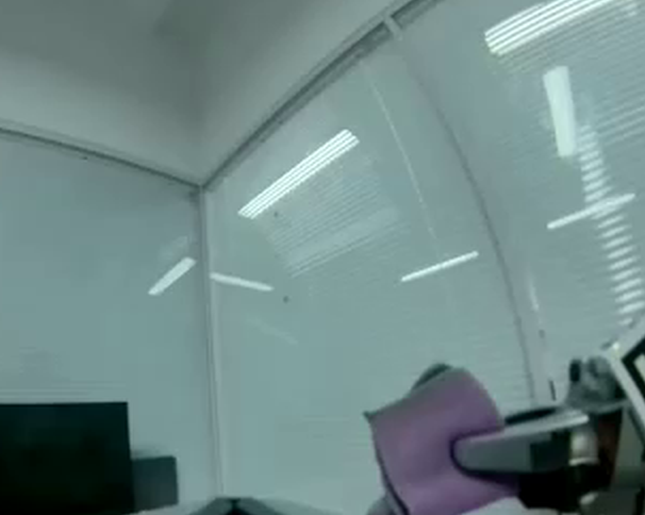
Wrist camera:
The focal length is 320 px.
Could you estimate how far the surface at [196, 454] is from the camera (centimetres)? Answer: It's roughly 113 cm from the lens.
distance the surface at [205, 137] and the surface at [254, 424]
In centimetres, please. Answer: Close to 163 cm.
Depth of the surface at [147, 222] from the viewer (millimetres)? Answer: It's 1417 mm away.
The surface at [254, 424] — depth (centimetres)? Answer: The camera is 111 cm from the surface at [254, 424].
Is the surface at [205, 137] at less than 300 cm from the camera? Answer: yes
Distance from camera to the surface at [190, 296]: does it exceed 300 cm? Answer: no
